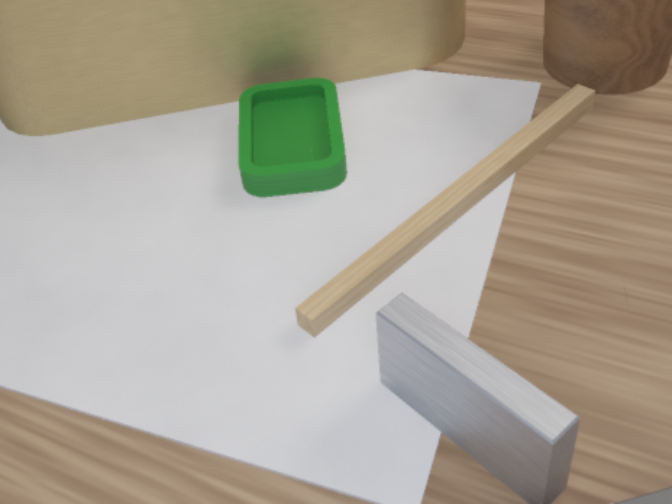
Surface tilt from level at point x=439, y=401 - 90 deg
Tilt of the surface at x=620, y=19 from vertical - 2 deg
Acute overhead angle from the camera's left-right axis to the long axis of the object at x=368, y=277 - 46 deg
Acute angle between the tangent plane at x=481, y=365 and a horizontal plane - 0 deg
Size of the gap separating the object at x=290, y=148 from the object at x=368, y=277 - 0.050 m
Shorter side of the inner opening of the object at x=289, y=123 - 0.041 m
